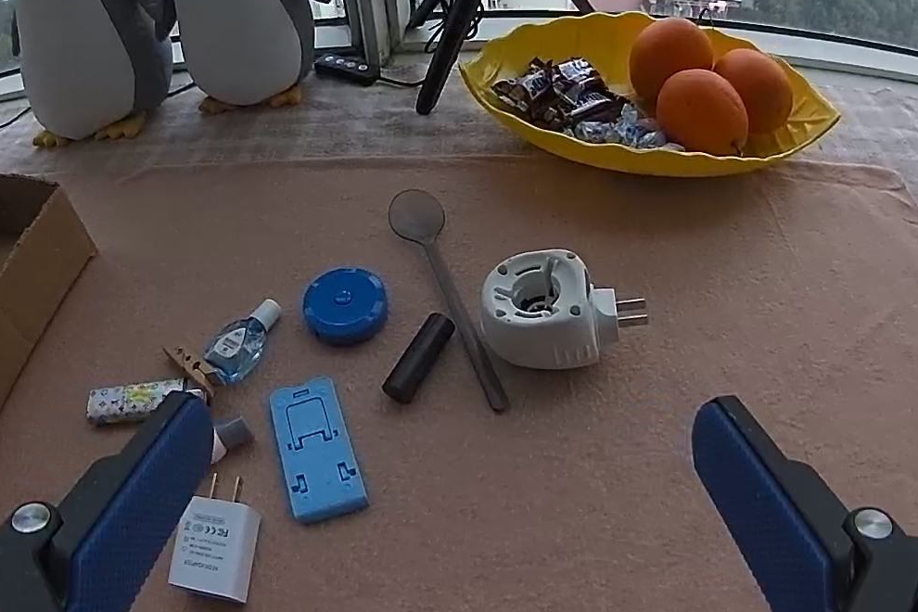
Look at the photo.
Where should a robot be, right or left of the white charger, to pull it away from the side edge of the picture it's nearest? right
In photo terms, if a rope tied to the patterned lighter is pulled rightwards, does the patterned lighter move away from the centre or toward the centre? toward the centre
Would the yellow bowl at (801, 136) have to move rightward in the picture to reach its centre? no
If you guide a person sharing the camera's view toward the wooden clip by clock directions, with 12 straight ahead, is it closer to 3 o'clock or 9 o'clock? 9 o'clock
